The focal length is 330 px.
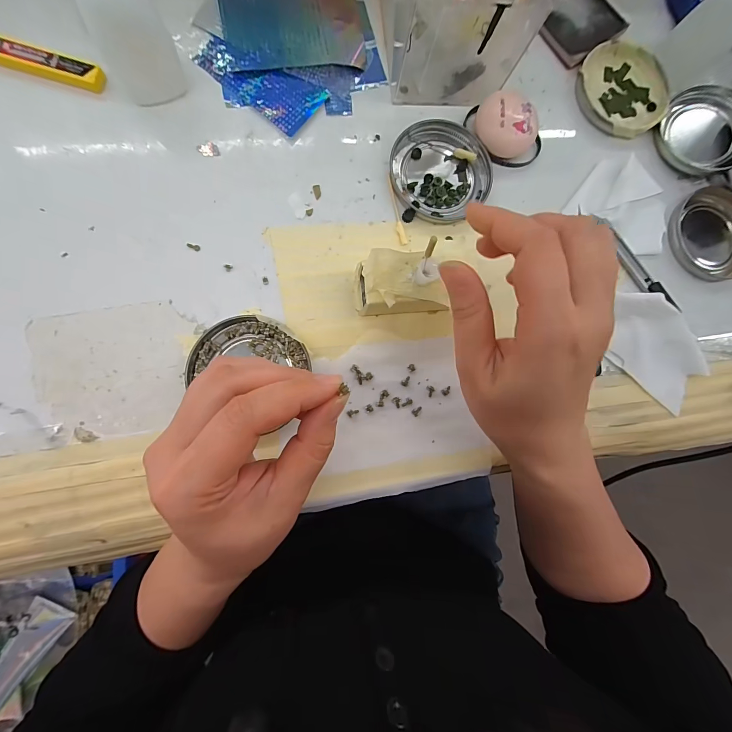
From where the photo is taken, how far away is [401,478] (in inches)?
9.27

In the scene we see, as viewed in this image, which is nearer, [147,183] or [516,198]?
[147,183]

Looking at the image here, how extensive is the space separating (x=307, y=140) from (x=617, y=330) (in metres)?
0.28

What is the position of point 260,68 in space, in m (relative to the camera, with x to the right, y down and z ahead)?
(-0.079, -0.222, 0.250)

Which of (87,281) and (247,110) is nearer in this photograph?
(87,281)

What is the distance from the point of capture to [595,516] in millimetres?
223

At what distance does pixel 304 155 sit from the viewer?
0.25m

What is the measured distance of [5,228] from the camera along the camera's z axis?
21.7 cm

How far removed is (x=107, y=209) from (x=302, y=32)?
0.20 metres

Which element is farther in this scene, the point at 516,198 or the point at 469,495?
the point at 469,495

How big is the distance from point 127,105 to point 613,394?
16.56 inches

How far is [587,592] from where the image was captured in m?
0.24

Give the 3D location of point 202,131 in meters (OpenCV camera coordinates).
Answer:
(-0.120, -0.171, 0.244)

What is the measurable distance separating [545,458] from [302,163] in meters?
0.26

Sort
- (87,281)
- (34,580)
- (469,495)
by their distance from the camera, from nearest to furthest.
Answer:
1. (87,281)
2. (469,495)
3. (34,580)

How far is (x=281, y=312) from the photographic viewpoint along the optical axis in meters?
0.24

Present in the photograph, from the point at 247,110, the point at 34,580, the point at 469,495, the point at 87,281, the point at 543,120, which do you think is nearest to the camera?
the point at 87,281

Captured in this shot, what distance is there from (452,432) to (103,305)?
0.850 ft

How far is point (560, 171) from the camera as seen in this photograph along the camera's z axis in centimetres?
27.7

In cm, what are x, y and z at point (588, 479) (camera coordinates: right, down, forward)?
(13.9, 7.1, 20.9)

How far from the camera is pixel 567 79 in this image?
284 mm

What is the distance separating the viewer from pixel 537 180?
0.27m
